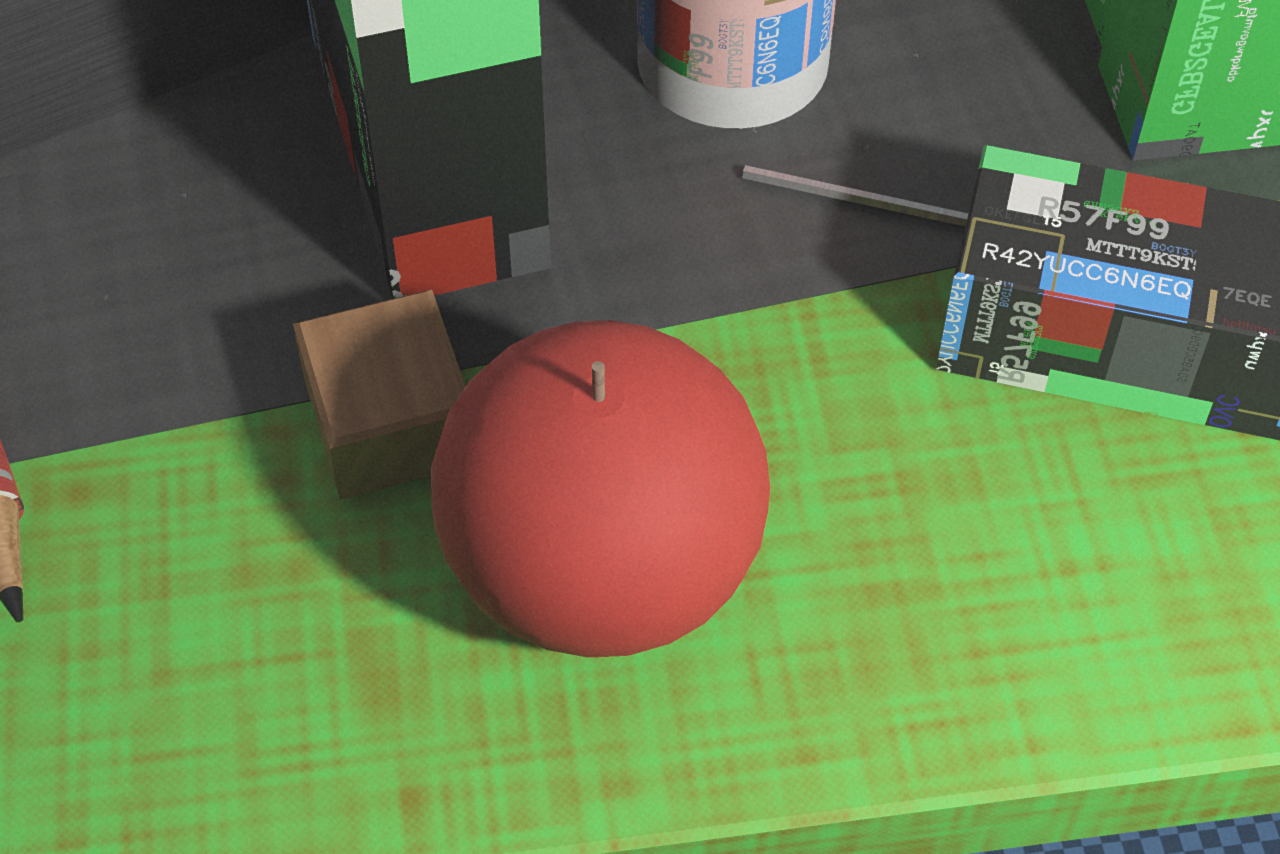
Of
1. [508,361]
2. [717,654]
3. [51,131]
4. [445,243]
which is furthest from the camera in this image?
[51,131]

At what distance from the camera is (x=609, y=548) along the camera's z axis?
0.428 metres

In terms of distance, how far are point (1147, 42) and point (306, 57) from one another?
220 mm

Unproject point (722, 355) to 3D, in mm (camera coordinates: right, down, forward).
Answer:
(20, -17, 525)

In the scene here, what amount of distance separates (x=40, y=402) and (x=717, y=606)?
6.94 inches

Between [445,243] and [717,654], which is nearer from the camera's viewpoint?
[717,654]

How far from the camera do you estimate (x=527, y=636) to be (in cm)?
45.1

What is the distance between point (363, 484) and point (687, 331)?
3.53 inches

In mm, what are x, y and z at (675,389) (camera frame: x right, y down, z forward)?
(7, -8, 439)

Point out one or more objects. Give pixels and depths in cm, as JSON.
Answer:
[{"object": "block", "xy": [380, 389], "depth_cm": 48.8}]

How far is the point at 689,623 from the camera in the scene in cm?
44.8

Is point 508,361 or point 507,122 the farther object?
point 507,122

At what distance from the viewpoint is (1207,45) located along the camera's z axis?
52.9cm

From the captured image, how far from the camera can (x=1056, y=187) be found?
19.94 inches

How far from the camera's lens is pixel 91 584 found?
48.7 centimetres

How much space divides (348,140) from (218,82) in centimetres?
5.1

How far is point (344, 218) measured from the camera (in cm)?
54.9

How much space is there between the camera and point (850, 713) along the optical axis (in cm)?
46.8
